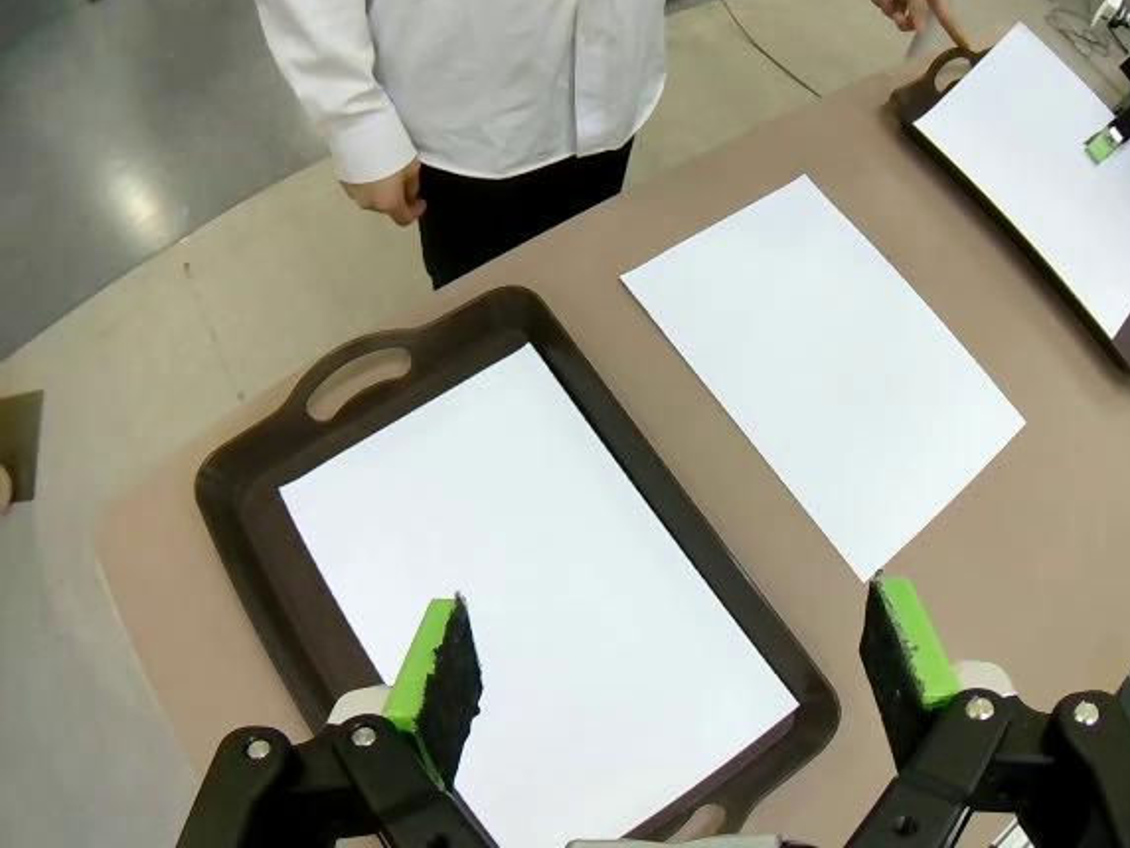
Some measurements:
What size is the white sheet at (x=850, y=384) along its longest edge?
29.1 centimeters.
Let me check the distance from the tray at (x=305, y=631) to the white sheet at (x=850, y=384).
43.9 centimeters.
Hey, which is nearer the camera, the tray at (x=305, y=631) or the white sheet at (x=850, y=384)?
The tray.
